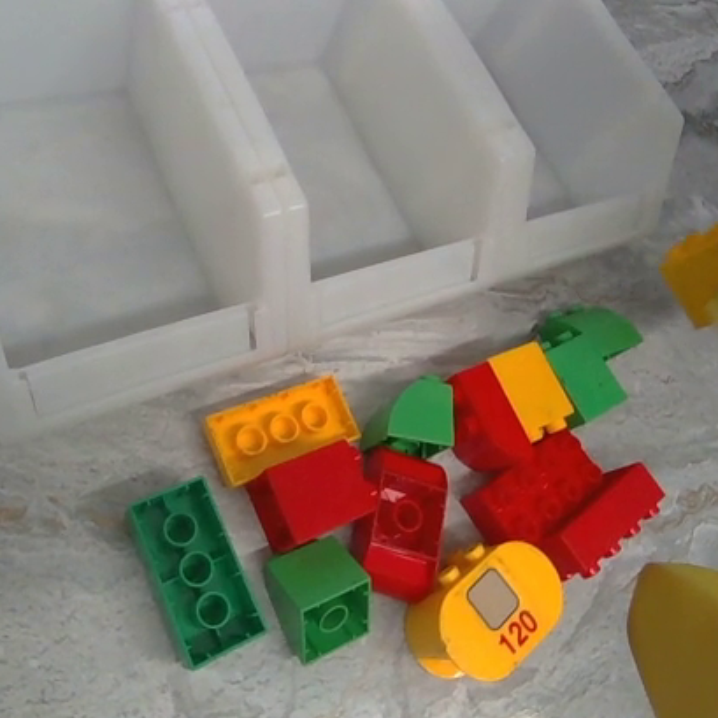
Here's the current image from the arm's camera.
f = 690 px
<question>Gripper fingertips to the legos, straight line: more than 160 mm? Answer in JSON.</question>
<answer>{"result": true}</answer>
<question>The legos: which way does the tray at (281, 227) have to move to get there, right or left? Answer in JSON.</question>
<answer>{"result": "right"}</answer>
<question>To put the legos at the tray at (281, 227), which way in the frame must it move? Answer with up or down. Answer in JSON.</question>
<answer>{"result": "up"}</answer>
